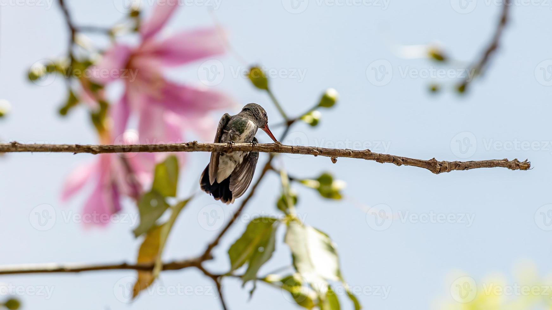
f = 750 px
**Question:** Estimate how far from the lens the green leaf at (154, 250) is. Use m.
**Answer:** Maybe 0.638 m.

**Question:** hey which is further back, the blurred pink petal at (185, 47) or the hummingbird at (237, 163)
**Answer:** The blurred pink petal, it's more distant.

**Question:** how far is the hummingbird at (237, 163) from the blurred pink petal at (185, 47) in real life
Use m.
**Answer:** 0.195 m

**Question:** How far into the scene is the spot at (130, 170), counting from the camera (m)?
**Answer:** Maybe 0.653 m.

